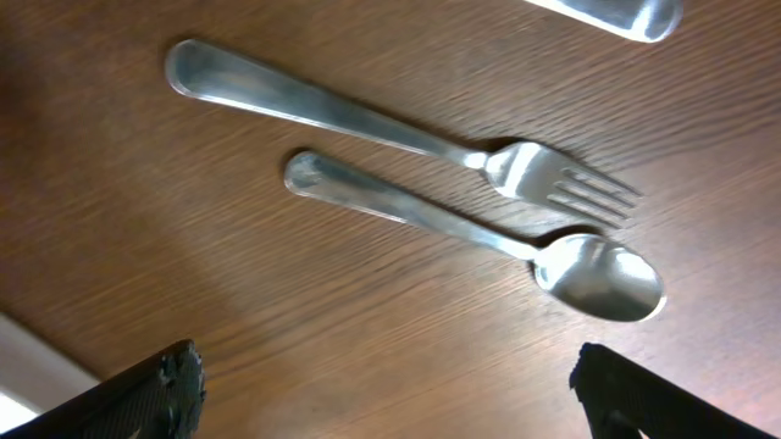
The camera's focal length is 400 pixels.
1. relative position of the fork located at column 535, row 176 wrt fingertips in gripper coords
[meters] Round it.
Right by 0.07 m, up by 0.01 m, forward by 0.10 m.
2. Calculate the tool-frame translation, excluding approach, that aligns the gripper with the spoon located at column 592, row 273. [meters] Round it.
Right by 0.11 m, down by 0.04 m.
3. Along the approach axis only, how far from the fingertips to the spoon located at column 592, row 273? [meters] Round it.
Roughly 0.10 m.
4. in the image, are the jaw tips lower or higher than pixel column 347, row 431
Higher.
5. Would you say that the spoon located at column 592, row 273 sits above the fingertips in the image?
Yes.
